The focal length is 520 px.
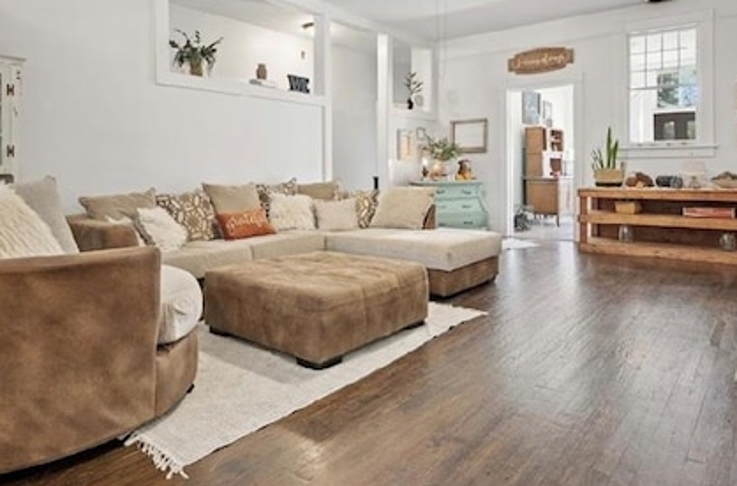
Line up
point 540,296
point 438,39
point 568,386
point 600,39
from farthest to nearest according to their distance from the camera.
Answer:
point 438,39 > point 600,39 > point 540,296 > point 568,386

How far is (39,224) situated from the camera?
2.25 metres

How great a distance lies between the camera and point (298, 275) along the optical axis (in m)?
2.91

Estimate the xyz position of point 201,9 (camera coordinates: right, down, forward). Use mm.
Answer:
(-1894, -2651, 5548)

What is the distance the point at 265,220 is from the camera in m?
4.44

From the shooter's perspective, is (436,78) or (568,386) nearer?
(568,386)

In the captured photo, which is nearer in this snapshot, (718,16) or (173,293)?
(173,293)

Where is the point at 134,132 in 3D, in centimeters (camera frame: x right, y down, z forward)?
(-197, -93, 420)

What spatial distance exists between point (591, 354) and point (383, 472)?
60.4 inches

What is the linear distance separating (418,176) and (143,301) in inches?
239

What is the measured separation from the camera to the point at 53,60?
11.9 feet

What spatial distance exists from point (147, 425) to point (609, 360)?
2.18m

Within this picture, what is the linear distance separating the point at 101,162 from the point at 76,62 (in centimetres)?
79

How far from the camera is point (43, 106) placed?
3602 millimetres

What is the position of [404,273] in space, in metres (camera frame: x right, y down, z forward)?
(0.21, 0.17, 3.06)

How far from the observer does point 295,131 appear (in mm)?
5663

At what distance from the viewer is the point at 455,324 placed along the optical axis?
331 cm

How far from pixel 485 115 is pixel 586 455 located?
6259 millimetres

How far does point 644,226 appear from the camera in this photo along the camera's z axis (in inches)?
238

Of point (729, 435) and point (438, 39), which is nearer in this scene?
point (729, 435)

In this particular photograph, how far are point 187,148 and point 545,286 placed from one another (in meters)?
3.36

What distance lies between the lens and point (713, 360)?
2.73 meters

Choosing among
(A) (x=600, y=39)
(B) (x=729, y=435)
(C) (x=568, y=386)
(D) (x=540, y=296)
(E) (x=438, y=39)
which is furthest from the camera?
(E) (x=438, y=39)
